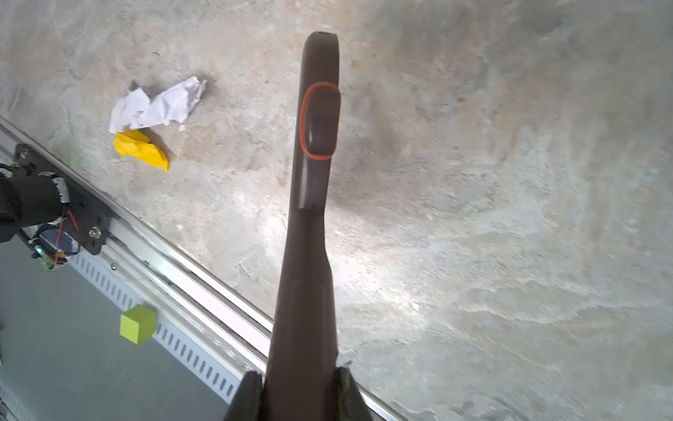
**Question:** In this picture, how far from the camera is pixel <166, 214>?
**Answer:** about 14.7 in

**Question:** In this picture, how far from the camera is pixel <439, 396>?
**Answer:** about 12.7 in

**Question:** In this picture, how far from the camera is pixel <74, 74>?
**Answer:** about 14.8 in

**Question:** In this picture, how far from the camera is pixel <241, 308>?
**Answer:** about 14.3 in

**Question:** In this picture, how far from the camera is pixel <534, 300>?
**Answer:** about 11.4 in

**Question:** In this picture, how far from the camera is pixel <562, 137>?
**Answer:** about 10.5 in

